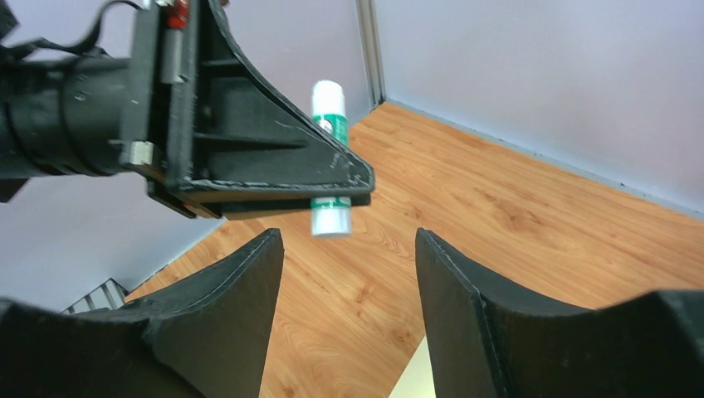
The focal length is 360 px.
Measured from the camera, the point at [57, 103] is 15.6 cm away.
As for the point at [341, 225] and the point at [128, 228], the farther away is the point at [128, 228].
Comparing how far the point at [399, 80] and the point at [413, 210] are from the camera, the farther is the point at [399, 80].
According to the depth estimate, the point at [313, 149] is 16.7 cm from the camera.
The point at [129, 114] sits 14.3 cm from the camera.
